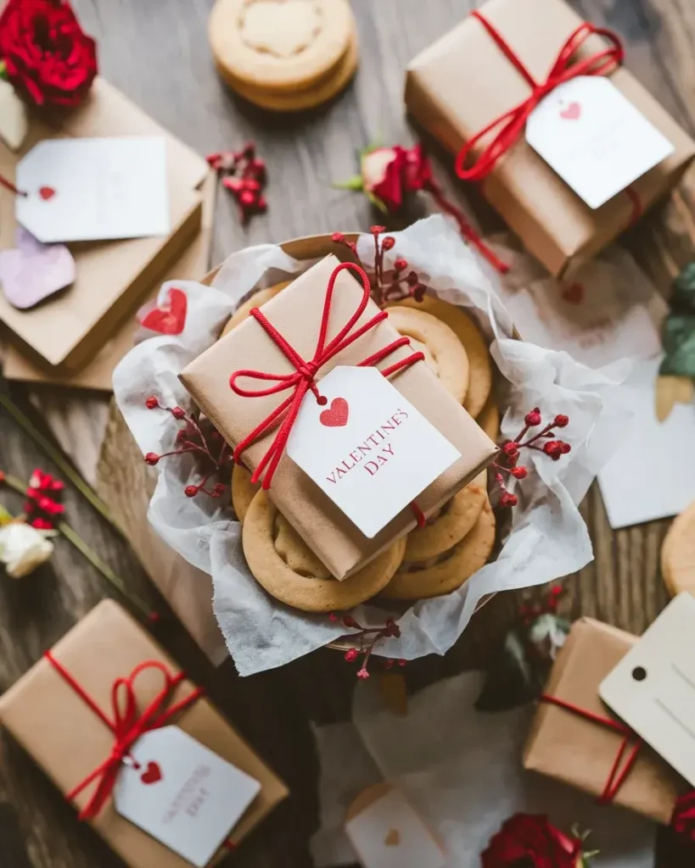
Q: What's the distance to the white gift tag located at <367, 447> from the camera position?
A: about 0.529 metres
Q: What distance separates the round sugar cookie located at <304, 566> from the white gift tag located at <367, 447>?
A: about 0.071 metres
Q: How much distance separates the camera from the round sugar cookie located at <304, 566>?
A: about 0.565 metres
Q: Checking: how far is the red cord bow located at <309, 371> from the brown paper wrapped package located at <254, 409>?
A: about 0.029 metres
Q: What's the distance to the red cord bow located at <309, 371> from the camera position?
A: about 0.534 metres
Q: what is distance of the white tissue paper located at <527, 386> to the camera
A: about 0.589 metres
Q: depth of the brown paper wrapped package located at <254, 409>
A: about 0.538 metres
Q: How much distance separates the camera from the spot at pixel <288, 360>?
A: about 0.541 metres
